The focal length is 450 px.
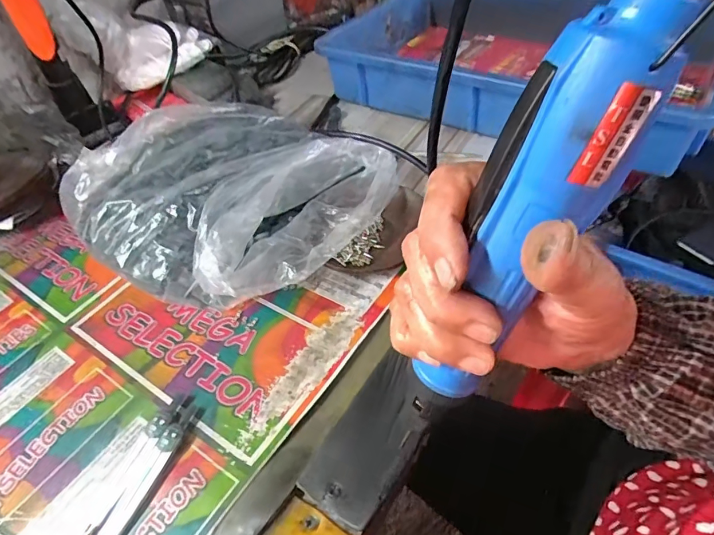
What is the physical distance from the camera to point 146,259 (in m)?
0.397

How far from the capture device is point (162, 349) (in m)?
0.362

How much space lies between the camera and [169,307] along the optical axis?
0.391m

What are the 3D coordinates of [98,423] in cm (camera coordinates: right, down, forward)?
(-18.4, 11.1, 32.3)

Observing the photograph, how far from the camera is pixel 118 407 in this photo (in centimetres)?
33.0

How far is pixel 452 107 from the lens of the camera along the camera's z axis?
52.9cm

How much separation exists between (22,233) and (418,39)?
0.604m

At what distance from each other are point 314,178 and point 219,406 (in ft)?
0.771

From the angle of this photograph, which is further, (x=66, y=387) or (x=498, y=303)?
(x=66, y=387)

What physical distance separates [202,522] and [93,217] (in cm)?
29.5

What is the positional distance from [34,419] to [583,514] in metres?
0.525

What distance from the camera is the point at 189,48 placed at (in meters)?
0.670

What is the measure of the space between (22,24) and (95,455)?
20.00 inches

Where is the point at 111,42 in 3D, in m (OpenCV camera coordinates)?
(-0.326, -0.299, 0.602)

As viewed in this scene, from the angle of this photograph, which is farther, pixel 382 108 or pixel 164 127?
pixel 382 108

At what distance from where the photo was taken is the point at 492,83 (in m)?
0.464

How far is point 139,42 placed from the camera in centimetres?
60.8

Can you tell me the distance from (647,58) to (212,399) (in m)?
0.314

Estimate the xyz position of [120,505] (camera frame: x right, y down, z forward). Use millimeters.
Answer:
(-147, 148, 281)

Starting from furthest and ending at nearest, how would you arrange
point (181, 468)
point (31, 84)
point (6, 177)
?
point (31, 84) → point (6, 177) → point (181, 468)

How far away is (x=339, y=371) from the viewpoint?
0.330 meters

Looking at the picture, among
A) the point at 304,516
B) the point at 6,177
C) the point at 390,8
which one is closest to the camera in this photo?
the point at 304,516

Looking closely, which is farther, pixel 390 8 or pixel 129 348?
pixel 390 8
